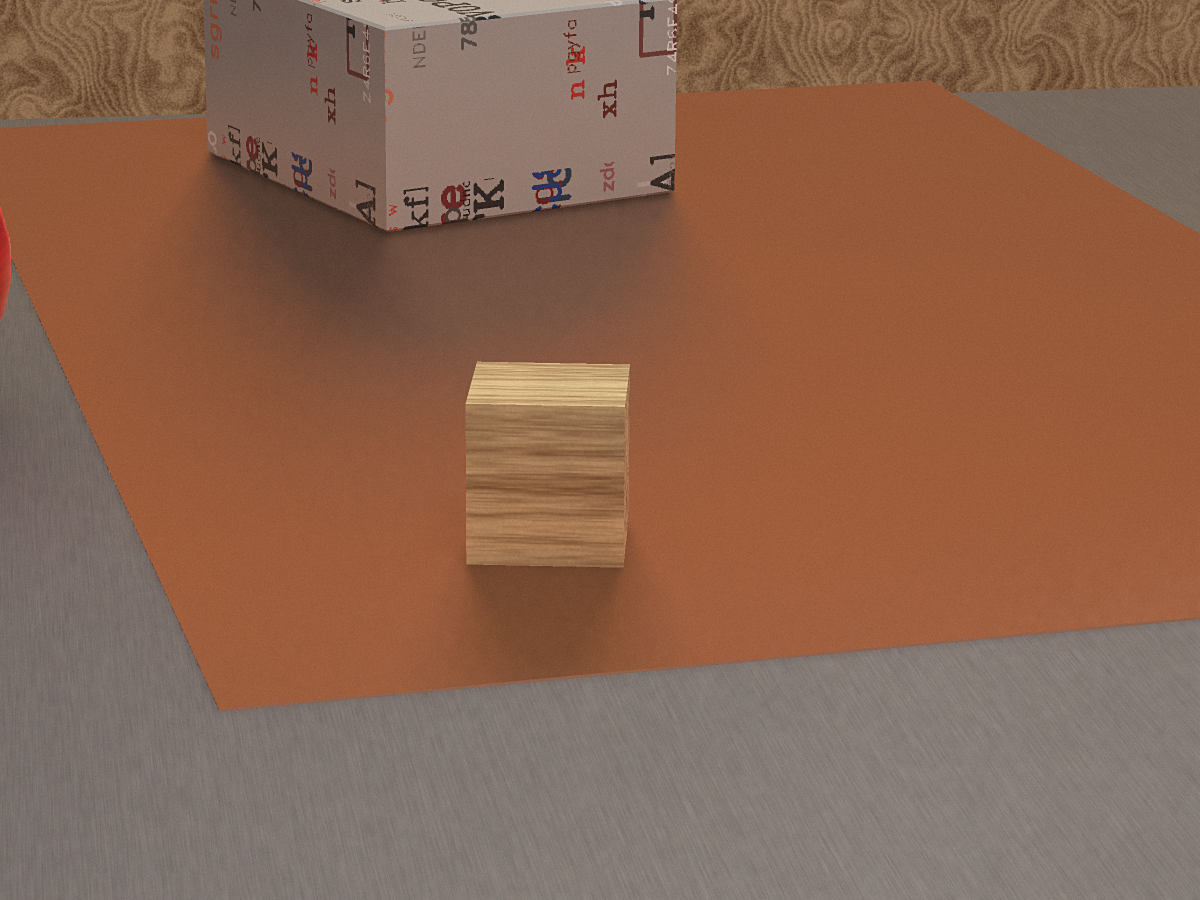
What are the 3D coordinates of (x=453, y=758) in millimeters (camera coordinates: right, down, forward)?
(-25, 53, 602)

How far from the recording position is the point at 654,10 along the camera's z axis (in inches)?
38.18

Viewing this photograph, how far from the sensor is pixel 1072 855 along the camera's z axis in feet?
1.855

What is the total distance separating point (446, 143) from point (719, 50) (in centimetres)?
34.3

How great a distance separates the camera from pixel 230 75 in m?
1.011

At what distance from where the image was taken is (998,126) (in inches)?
42.28

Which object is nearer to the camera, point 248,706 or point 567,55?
point 248,706

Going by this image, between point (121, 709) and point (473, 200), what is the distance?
1.167 feet

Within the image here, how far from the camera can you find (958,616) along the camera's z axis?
66.8cm

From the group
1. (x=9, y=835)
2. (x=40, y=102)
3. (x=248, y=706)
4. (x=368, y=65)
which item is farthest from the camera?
(x=40, y=102)

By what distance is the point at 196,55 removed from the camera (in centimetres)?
124.1

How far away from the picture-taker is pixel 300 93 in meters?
0.974

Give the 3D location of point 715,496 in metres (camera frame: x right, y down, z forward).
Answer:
(0.024, 0.010, 0.735)

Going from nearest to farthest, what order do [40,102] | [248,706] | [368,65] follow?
1. [248,706]
2. [368,65]
3. [40,102]

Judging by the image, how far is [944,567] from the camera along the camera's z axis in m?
0.694

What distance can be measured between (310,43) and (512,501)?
0.307 meters

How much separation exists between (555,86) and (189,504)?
0.875 ft

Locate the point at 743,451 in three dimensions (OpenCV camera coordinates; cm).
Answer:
(3.1, 0.0, 76.4)

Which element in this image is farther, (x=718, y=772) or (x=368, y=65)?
(x=368, y=65)

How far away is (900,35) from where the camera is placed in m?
1.282

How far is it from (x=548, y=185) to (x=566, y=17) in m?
0.046

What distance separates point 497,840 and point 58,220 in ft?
1.394

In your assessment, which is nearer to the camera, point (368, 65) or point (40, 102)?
point (368, 65)
